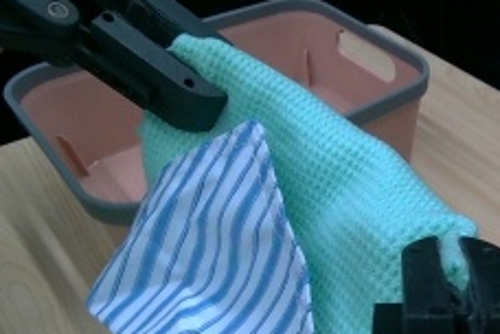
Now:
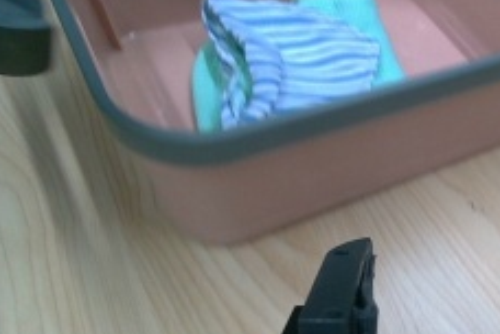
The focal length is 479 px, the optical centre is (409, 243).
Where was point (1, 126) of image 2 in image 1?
[8, 245]
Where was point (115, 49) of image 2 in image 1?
[84, 175]
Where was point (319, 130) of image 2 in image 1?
hidden
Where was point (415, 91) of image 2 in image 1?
hidden
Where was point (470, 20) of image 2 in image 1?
[348, 97]
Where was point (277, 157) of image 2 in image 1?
hidden
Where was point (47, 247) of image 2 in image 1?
[54, 316]
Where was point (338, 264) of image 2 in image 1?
on the gripper
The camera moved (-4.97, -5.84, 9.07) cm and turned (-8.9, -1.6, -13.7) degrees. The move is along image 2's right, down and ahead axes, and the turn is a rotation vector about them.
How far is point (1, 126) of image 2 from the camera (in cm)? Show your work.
Same point in image 1: (8, 245)
Lens distortion: small
Without the rotation = (8, 245) rotated by (8.9, 1.6, 13.7) degrees = (40, 77)
Parallax in y = 77 - 126 = -49 px
Pixels from centre = 77 - 243 = -166 px
Depth = (focal length * move down - pixels from centre * move ahead) / parallax = (479 * (-5.84) - (-166) * 9.07) / (-49) = (-2797.36 - (-1505.62)) / (-49) = -1291.74 / (-49) = 26.4 cm
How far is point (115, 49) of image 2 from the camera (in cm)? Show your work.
Same point in image 1: (84, 175)
Lens distortion: small
Without the rotation = (84, 175) rotated by (8.9, 1.6, 13.7) degrees = (123, 22)
Parallax in y = 22 - 49 = -27 px
Pixels from centre = 22 - 243 = -221 px
Depth = (focal length * move down - pixels from centre * move ahead) / parallax = (479 * (-5.84) - (-221) * 9.07) / (-27) = (-2797.36 - (-2004.47)) / (-27) = -792.89 / (-27) = 29.4 cm
